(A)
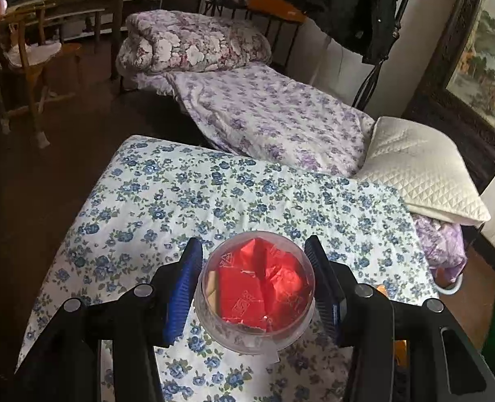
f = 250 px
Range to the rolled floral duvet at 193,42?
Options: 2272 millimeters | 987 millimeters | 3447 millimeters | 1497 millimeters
987 millimeters
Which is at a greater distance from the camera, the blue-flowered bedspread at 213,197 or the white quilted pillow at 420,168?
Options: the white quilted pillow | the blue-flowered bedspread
the white quilted pillow
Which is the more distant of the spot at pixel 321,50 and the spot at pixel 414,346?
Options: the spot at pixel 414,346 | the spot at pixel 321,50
the spot at pixel 321,50
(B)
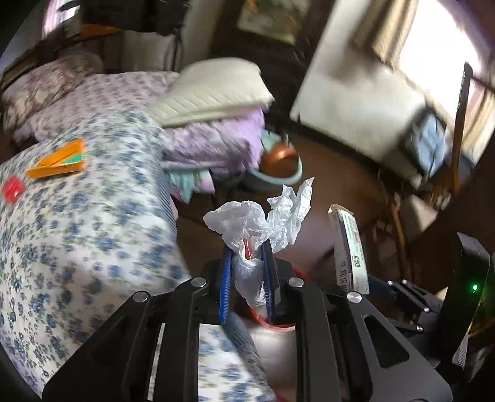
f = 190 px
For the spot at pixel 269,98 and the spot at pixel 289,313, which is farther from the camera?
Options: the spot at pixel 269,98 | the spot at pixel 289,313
the spot at pixel 269,98
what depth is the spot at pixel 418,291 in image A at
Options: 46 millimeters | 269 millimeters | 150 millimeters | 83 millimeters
269 millimeters
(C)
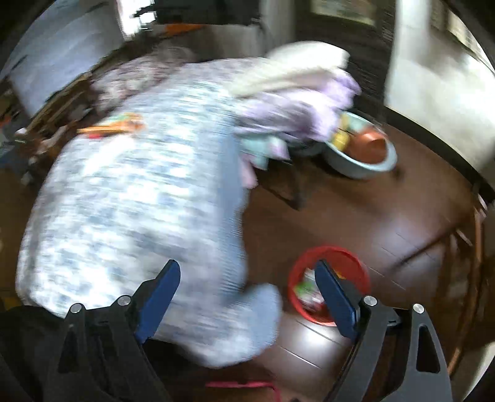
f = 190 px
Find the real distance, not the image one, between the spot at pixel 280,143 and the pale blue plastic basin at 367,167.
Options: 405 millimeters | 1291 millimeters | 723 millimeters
405 millimeters
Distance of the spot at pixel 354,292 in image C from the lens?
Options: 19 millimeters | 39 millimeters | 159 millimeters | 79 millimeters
79 millimeters
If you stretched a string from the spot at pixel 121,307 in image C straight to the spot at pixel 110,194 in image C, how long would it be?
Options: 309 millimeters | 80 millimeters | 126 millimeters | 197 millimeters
197 millimeters
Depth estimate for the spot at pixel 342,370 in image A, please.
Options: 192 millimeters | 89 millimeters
192 millimeters
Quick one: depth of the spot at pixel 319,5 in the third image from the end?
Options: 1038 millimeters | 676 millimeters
676 millimeters
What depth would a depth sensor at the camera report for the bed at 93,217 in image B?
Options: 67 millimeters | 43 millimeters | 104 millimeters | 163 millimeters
163 millimeters
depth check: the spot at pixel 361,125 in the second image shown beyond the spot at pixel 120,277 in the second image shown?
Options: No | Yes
Yes
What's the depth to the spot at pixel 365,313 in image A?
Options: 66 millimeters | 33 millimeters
66 millimeters
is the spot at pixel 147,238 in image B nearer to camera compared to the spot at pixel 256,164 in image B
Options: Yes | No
Yes
